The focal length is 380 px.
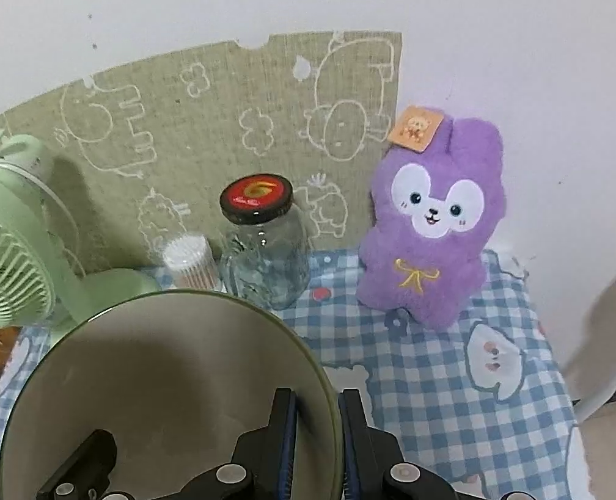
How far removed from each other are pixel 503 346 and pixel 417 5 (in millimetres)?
359

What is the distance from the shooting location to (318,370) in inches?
4.24

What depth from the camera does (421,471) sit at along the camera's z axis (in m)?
0.071

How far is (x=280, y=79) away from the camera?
0.347 m

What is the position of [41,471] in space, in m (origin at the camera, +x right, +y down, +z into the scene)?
(-0.105, 0.080, 0.099)

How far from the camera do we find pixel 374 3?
0.963 ft

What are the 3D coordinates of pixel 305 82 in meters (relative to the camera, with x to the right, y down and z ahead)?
(-0.003, -0.169, 0.350)

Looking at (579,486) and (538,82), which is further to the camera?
(538,82)

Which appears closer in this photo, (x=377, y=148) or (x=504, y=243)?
(x=377, y=148)

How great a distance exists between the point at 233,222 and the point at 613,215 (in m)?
0.536

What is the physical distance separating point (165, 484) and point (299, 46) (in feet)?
1.175

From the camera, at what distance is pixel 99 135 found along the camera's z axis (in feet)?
1.227

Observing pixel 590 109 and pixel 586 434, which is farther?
pixel 586 434

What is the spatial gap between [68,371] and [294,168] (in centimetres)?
33.2

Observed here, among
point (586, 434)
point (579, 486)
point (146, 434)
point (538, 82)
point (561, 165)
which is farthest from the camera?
point (586, 434)

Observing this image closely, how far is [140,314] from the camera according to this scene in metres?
0.140

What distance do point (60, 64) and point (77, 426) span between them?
378 mm

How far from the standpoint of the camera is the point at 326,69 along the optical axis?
0.340 meters

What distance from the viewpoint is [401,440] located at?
300 millimetres

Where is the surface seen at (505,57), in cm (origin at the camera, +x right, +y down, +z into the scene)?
(19.9, -20.9, 31.6)

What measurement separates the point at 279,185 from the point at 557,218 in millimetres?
382

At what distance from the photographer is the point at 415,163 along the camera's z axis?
1.127 ft

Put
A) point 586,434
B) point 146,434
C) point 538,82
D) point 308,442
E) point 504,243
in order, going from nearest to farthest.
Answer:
1. point 308,442
2. point 146,434
3. point 538,82
4. point 504,243
5. point 586,434
